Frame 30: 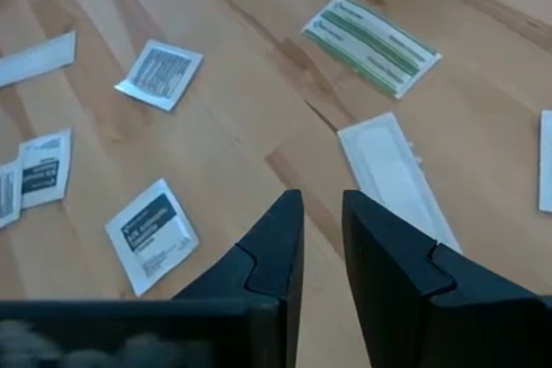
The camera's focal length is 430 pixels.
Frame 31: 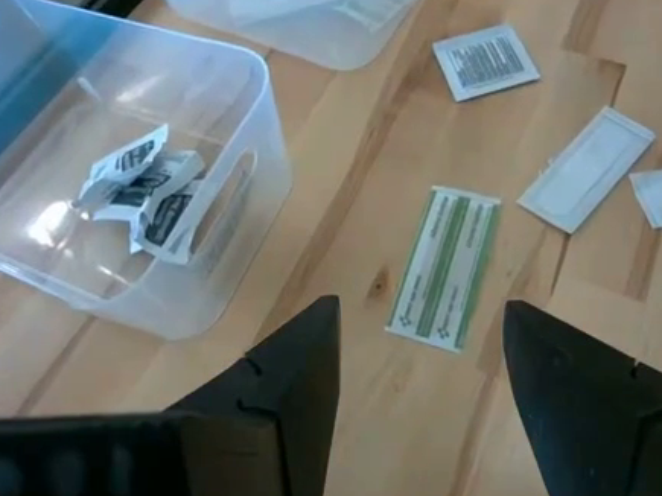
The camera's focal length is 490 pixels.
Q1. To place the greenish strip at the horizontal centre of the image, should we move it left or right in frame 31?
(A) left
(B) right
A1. A

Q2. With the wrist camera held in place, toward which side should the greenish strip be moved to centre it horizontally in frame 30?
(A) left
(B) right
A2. A

